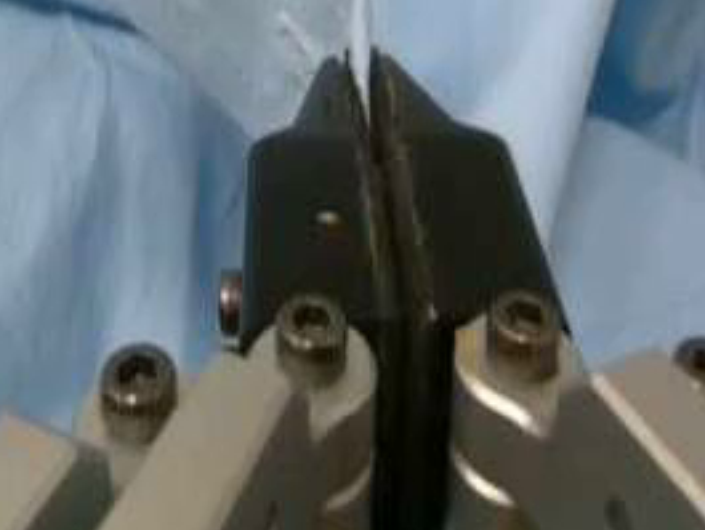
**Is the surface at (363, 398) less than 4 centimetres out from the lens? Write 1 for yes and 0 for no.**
0

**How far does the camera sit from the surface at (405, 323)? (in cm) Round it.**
Close to 10 centimetres.

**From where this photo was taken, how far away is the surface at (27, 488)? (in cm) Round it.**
The depth is 7 centimetres.

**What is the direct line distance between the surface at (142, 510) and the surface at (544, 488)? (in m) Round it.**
Best guess: 0.04 metres.

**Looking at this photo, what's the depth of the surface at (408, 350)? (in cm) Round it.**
Close to 10 centimetres.

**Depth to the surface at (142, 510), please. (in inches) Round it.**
Looks like 3 inches.

